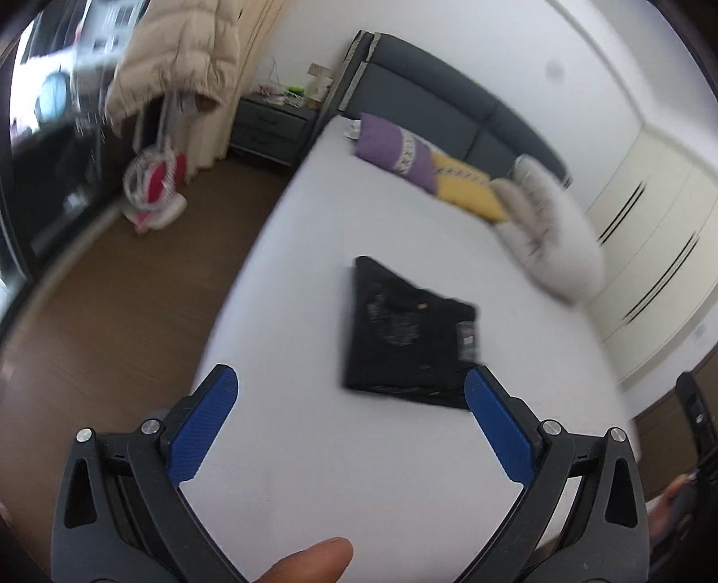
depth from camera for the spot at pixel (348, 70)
1.198 m.
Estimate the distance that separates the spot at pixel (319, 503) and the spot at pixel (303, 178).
0.642 m.
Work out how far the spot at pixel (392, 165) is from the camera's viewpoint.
0.925 m.
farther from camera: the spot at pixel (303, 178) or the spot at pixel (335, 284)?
The spot at pixel (303, 178).
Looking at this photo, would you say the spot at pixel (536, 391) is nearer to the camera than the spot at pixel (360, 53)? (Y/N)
Y.
